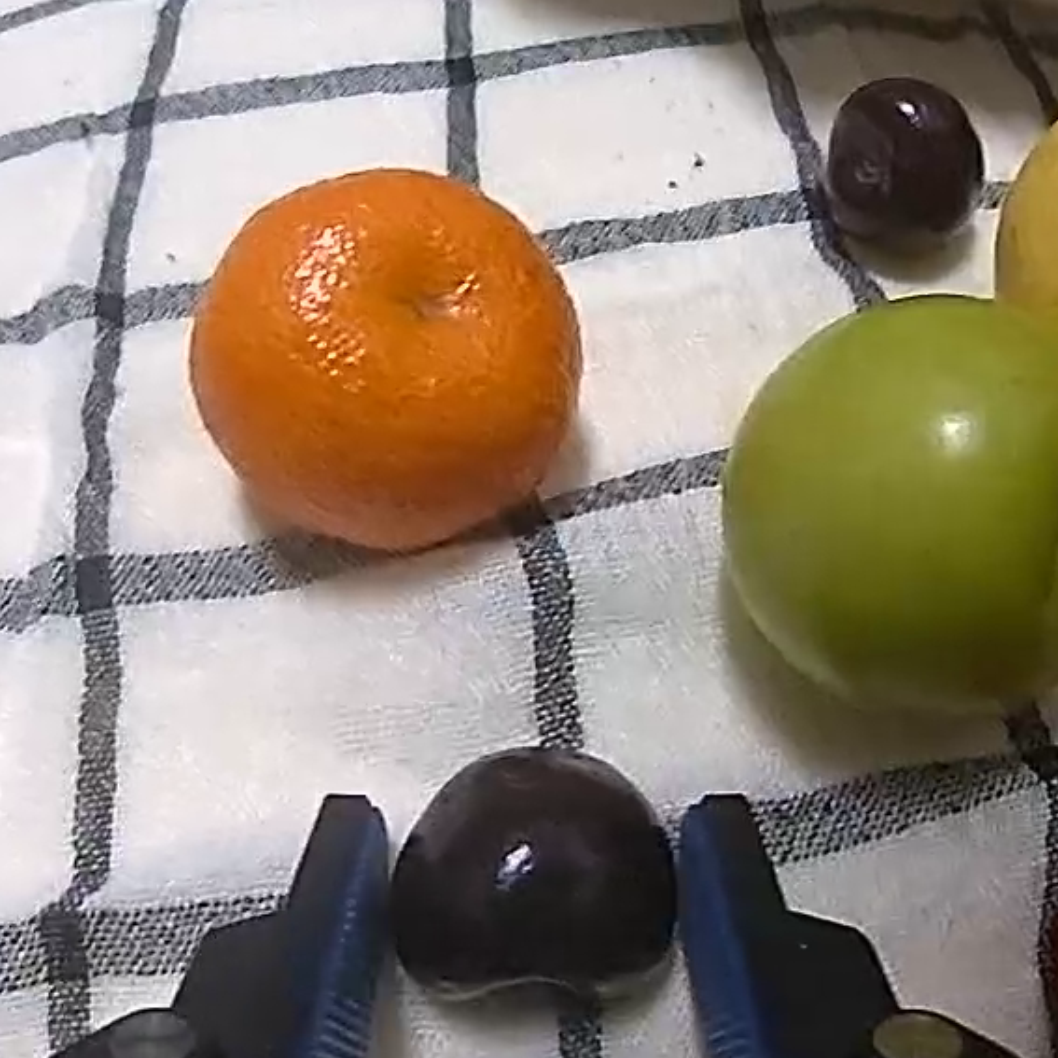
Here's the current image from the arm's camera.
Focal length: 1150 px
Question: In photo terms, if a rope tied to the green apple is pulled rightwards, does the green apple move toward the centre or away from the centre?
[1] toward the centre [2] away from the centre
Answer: 2

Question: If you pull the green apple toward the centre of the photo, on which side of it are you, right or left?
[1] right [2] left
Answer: 2

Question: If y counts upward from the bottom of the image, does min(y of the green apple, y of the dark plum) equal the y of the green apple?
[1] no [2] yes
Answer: 1

